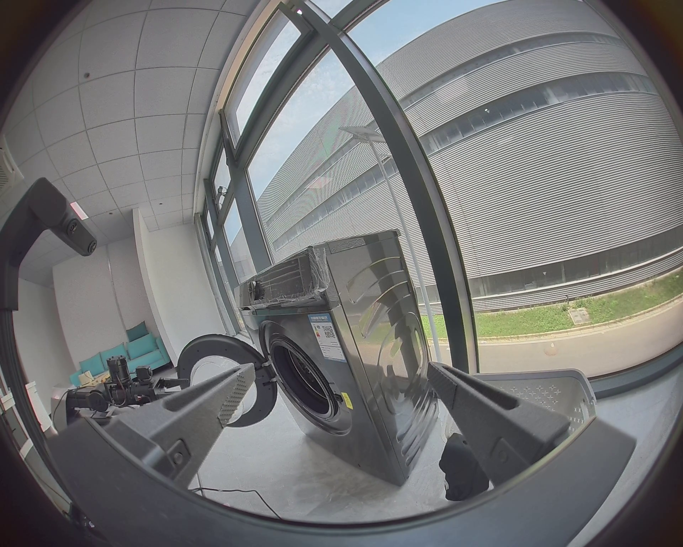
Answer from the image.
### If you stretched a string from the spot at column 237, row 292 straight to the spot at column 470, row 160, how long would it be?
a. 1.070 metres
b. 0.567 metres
a

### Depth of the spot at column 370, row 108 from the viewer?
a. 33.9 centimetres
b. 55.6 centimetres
b

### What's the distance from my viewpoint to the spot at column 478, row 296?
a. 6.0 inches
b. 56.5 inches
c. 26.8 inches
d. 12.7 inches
c

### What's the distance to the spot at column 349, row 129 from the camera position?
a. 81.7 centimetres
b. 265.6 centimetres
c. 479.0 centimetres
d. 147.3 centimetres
a

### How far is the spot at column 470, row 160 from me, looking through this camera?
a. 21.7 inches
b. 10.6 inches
a

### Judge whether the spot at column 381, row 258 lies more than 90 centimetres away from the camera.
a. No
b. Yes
a

